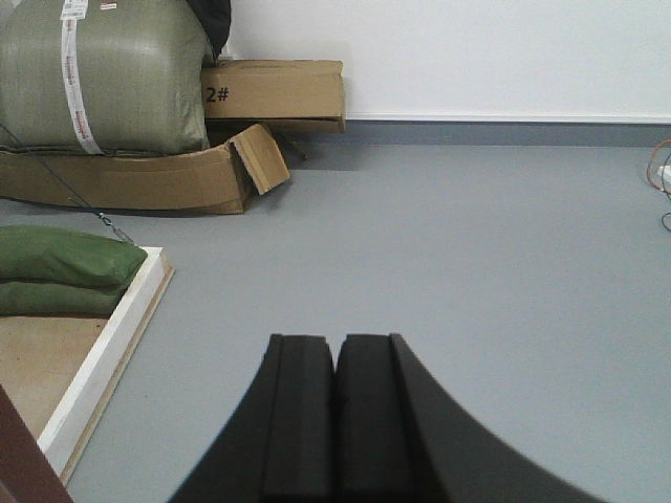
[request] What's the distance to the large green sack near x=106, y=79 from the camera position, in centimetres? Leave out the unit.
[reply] 156.1
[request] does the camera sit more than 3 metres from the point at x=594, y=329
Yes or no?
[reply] no
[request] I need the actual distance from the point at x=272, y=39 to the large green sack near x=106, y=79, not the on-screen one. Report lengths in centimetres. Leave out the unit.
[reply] 69.9
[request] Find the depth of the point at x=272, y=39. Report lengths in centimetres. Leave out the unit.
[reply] 202.1
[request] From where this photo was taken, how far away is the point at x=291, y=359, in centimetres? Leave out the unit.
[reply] 11.8
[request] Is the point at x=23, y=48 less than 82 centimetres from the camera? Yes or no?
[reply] no
